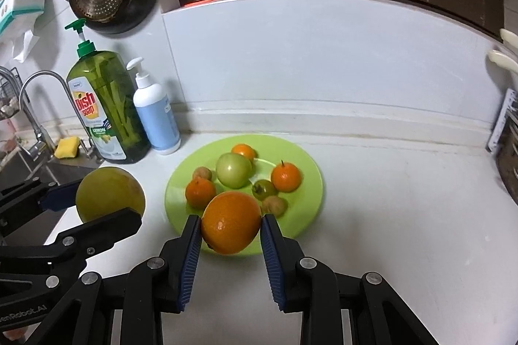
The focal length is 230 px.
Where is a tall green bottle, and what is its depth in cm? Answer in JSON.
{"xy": [109, 106], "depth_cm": 33.6}
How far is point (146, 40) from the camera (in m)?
0.363
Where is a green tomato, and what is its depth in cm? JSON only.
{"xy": [233, 170], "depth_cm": 29.9}
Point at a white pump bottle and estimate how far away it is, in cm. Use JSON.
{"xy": [154, 117], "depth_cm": 36.3}
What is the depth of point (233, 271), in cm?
23.2
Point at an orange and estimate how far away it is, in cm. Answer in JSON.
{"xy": [230, 228], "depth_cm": 10.7}
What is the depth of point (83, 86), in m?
0.305
